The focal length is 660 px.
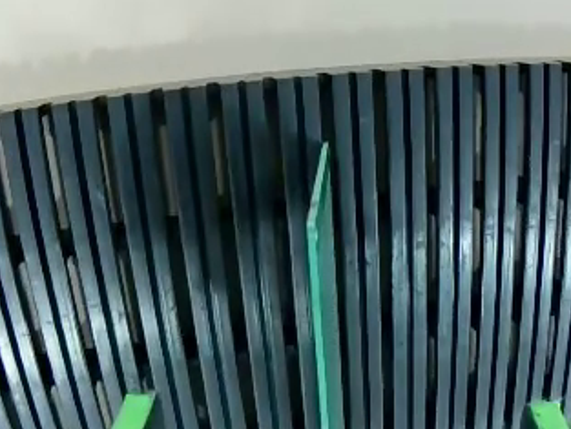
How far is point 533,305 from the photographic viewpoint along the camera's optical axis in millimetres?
218

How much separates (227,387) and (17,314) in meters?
0.071

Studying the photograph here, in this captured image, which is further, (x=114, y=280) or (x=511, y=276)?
(x=511, y=276)

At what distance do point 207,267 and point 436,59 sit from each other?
0.100 m

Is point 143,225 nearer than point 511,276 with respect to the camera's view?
Yes

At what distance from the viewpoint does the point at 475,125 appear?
195 millimetres

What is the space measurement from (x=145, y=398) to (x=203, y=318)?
0.066 metres

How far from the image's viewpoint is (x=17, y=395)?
0.196 meters

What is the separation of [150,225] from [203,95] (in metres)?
0.040

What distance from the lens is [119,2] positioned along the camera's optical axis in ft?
0.615

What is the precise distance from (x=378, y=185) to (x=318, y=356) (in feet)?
0.186

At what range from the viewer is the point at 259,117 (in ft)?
0.599

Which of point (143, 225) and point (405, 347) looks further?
point (405, 347)

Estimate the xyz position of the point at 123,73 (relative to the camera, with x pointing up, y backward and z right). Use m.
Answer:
(0.043, -0.194, -0.050)

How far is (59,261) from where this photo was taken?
0.608ft

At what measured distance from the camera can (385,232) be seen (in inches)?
7.93

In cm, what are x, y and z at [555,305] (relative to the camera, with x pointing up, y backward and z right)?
(-3.3, -22.0, 9.7)

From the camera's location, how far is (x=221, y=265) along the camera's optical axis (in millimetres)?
193

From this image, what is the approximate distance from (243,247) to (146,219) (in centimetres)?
3.0

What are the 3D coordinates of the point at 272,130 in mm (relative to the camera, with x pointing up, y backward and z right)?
(24, -188, -4)

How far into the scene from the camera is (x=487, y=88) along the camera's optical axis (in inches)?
7.48
